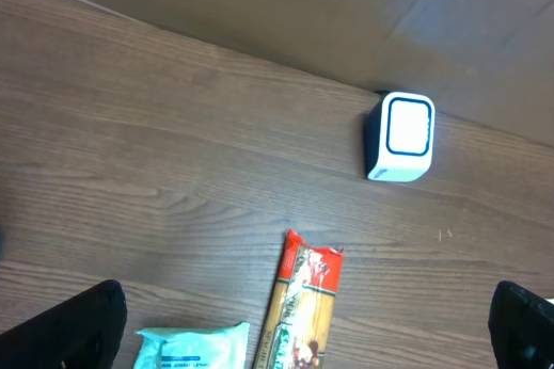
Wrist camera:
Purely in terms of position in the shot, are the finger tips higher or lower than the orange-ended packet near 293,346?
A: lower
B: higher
B
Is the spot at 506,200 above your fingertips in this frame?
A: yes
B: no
A
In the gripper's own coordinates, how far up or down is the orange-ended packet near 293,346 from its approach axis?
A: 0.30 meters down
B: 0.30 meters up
A
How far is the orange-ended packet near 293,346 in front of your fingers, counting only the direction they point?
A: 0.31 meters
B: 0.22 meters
B
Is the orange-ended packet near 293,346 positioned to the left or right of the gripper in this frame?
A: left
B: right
A
